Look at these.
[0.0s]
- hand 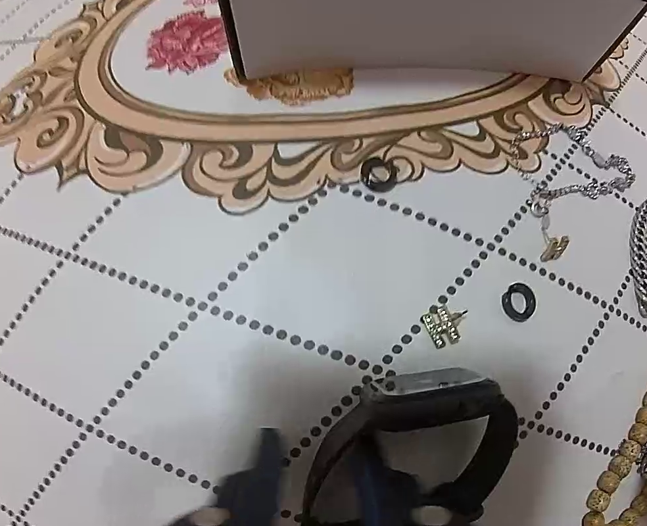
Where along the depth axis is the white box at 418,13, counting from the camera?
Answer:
132 millimeters from the camera.
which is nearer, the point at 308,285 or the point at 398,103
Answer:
The point at 308,285, by the look of it.
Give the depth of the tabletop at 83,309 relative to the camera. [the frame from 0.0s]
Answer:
About 130 millimeters from the camera.
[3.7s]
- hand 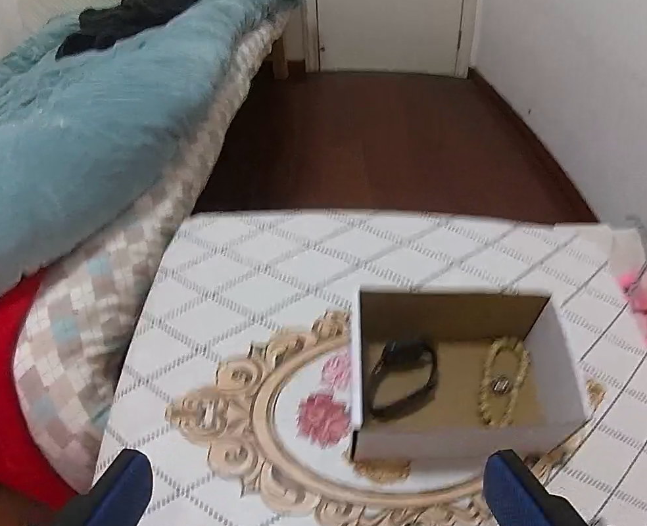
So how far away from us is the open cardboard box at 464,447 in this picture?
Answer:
Estimated at 258 millimeters.
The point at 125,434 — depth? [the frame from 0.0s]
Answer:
Estimated at 119 millimeters.
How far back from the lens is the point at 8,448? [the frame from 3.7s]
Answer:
It's 321 millimeters away.
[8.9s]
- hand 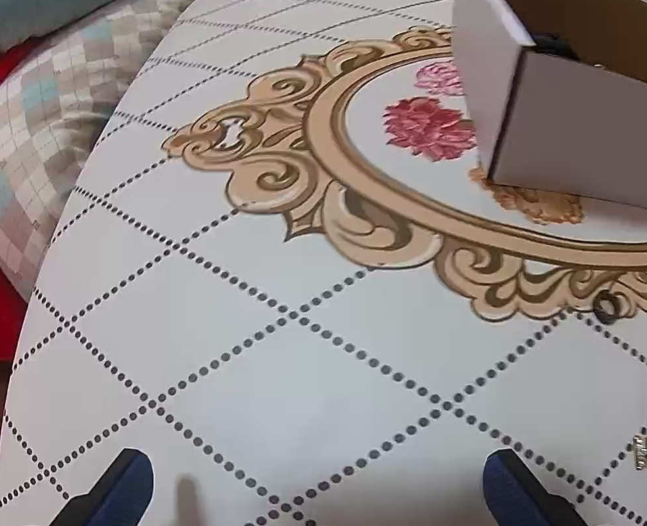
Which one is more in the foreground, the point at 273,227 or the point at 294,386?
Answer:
The point at 294,386 is in front.
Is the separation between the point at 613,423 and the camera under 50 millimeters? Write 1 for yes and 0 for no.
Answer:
0
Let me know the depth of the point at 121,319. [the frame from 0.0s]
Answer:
Maybe 130 millimeters.
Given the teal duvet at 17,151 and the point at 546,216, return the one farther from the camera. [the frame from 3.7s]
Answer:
The point at 546,216 is further away.
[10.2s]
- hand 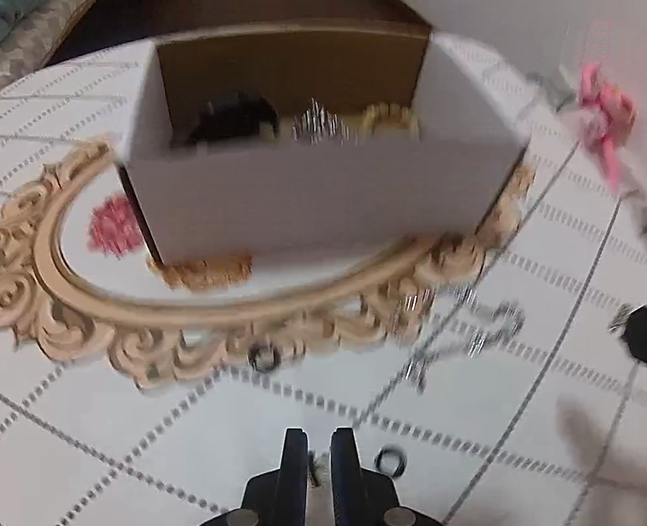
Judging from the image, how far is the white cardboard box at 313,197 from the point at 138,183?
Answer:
I get 73 millimeters.
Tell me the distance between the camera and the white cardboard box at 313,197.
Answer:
I'd estimate 174 millimeters.
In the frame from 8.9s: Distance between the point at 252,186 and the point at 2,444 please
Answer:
Around 170 millimeters.
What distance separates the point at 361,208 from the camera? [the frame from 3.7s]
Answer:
Looks like 1214 millimeters.
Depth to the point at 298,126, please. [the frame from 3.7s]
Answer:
The depth is 1612 millimeters.
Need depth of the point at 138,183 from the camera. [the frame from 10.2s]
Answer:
143 millimeters.
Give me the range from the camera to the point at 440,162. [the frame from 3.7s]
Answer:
The point at 440,162 sits about 1411 millimeters away.
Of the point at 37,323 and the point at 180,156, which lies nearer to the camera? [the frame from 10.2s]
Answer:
Looks like the point at 180,156.
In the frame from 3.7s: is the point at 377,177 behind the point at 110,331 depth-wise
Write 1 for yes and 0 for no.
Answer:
1
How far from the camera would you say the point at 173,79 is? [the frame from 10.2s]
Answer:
218 millimeters, roughly.
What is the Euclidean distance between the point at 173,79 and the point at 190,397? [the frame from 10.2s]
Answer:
About 185 millimeters, straight-line.
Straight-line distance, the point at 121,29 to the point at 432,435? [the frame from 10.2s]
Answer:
I get 1810 millimeters.
